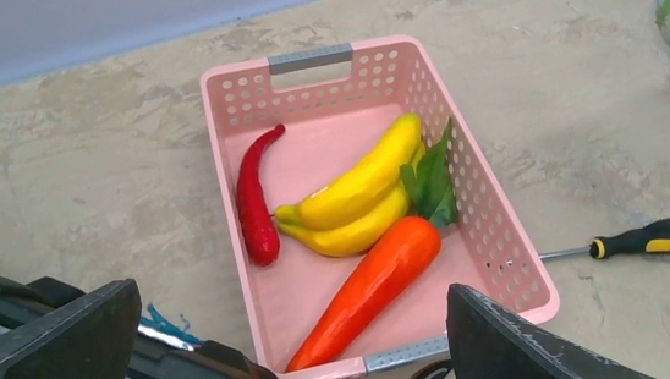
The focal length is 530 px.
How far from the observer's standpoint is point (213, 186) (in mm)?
507

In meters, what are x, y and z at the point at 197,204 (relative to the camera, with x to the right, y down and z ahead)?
(-0.130, 0.015, 0.496)

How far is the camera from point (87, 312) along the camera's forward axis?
11.1 centimetres

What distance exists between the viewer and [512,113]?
0.576 m

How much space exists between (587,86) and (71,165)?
22.08 inches

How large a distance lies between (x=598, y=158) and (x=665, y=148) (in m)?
0.077

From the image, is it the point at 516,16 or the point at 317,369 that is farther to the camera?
the point at 516,16

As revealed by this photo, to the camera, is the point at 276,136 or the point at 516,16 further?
the point at 516,16

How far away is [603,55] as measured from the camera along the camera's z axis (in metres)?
0.634

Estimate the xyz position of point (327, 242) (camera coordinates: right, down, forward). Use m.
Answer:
(-0.007, 0.045, 0.445)

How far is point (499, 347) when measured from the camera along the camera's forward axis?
4.17 inches

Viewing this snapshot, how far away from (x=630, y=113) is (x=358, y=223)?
0.348 metres

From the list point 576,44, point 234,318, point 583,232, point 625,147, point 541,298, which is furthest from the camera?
point 576,44

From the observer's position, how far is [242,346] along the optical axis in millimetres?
419

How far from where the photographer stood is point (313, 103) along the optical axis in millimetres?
537

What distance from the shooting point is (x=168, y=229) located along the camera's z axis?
47.9 centimetres

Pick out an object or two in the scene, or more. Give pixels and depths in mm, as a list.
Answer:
- carrot [368,290]: 411 mm
- red chili [254,208]: 462 mm

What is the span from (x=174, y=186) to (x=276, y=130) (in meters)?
0.116
